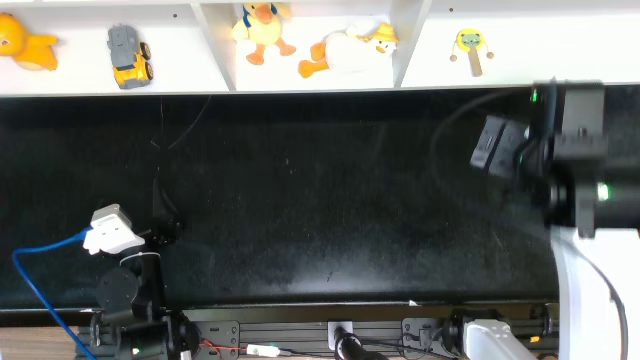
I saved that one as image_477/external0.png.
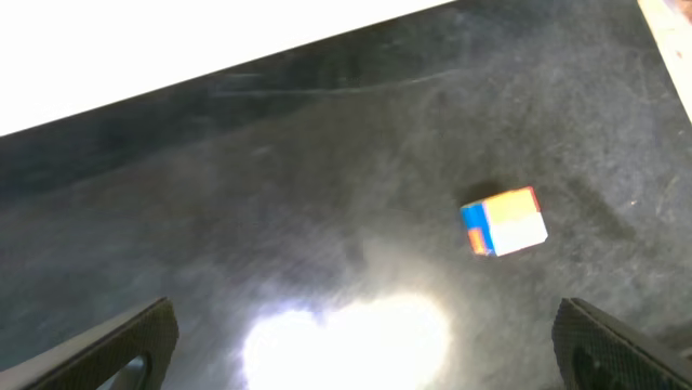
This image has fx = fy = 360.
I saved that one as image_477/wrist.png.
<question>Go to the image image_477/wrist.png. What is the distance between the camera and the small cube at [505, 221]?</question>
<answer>Maybe 33.6 centimetres.</answer>
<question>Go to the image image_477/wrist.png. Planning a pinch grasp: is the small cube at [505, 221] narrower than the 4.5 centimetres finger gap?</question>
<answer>No.</answer>
